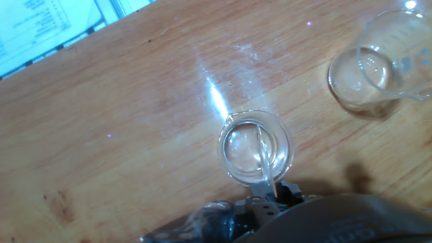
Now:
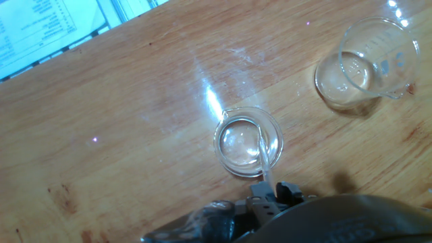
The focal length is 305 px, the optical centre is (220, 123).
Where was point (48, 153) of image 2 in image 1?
[44, 158]
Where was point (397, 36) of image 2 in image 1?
[422, 30]
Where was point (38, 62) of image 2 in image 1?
[31, 62]
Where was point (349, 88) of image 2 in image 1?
[366, 87]
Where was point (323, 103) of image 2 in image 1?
[337, 104]
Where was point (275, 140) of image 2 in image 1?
[284, 144]
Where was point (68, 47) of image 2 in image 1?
[62, 45]
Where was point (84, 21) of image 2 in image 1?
[78, 18]
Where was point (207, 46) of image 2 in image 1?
[211, 42]
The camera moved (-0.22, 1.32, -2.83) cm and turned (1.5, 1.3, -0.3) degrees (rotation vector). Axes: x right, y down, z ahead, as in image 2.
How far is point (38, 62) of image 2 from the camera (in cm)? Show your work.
Same point in image 1: (31, 62)
Lens distortion: small
Without the rotation = (31, 62) rotated by (-1.5, -1.3, 0.3) degrees = (23, 68)
Shift in x = 23 - 38 = -15 px
Pixels from centre = 23 - 220 = -197 px
Depth = (focal length * move right - pixels from centre * move ahead) / shift = (305 * (-0.22) - (-197) * (-2.83)) / (-15) = (-67.1 - 557.51) / (-15) = -624.61 / (-15) = 41.6 cm
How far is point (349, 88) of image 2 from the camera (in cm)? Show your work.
Same point in image 1: (366, 87)
Lens distortion: small
Without the rotation = (366, 87) rotated by (-1.5, -1.3, 0.3) degrees = (357, 96)
Shift in x = 357 - 349 = 8 px, too small to triangulate
Depth ≈ 40.0 cm
